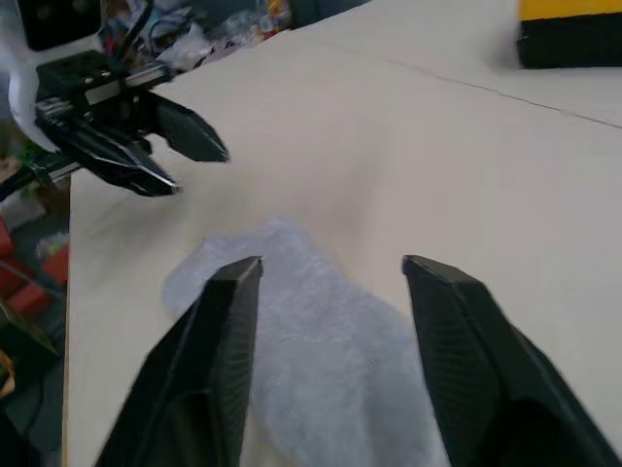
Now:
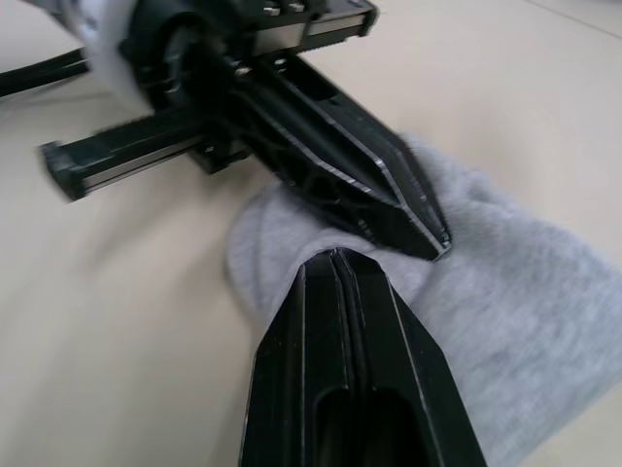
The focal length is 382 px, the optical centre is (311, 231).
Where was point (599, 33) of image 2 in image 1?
[554, 104]
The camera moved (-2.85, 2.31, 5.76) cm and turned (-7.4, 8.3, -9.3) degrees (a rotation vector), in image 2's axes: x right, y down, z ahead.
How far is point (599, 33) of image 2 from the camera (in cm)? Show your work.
Same point in image 1: (554, 104)
Lens distortion: small
Corrected for the turn = (554, 104) rotated by (7.4, -8.3, 9.3) degrees = (511, 96)
Shift in x = 511 - 599 = -88 px
Pixels from centre = 511 - 311 = 200 px
Depth = (focal length * move right - pixels from centre * move ahead) / shift = (382 * (-2.85) - 200 * 5.76) / (-88) = (-1088.7 - 1152) / (-88) = -2240.7 / (-88) = 25.5 cm
